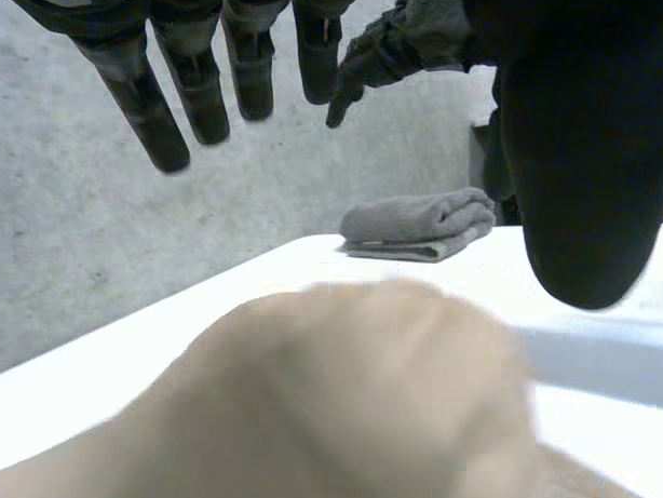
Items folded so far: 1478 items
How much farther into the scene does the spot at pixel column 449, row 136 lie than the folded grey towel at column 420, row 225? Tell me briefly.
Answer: Close to 912mm.
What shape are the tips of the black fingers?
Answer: Rounded
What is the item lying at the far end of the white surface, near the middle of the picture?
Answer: It is a folded grey towel.
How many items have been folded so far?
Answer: 1478 items
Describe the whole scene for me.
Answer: Black robot fingers reach in from the top of the view, above a bright white surface with a folded cloth on it. A blurry tan object fills much of the foreground. Behind the white surface is a mottled grey expanse.
